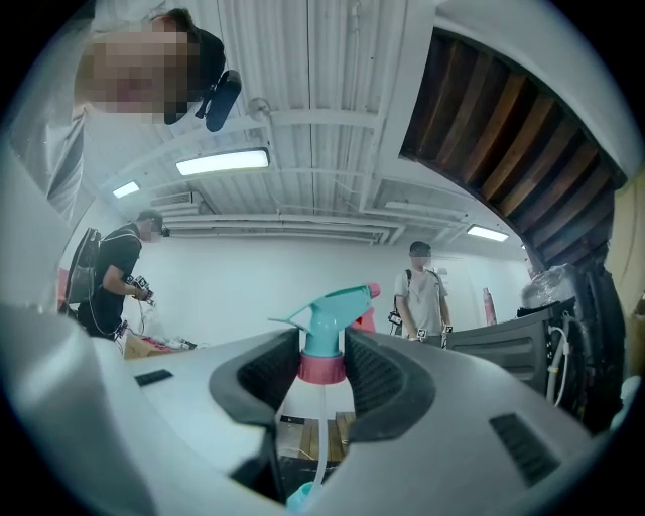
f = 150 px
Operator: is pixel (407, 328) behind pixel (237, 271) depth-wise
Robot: No
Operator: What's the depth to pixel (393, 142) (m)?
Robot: 1.12
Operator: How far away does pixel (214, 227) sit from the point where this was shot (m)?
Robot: 2.40
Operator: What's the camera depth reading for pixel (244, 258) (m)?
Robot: 2.24
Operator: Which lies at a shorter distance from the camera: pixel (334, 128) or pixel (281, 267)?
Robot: pixel (334, 128)
